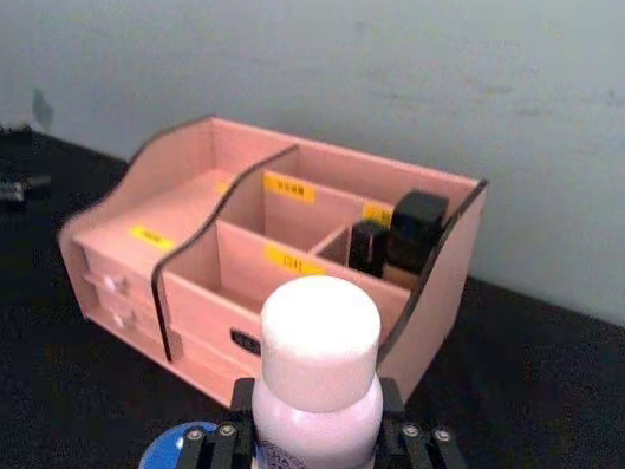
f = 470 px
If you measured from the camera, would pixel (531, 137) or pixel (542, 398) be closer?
Looks like pixel (542, 398).

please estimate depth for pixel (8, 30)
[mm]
Somewhere near 748 millimetres.

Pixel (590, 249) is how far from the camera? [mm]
I'd say 416 millimetres.

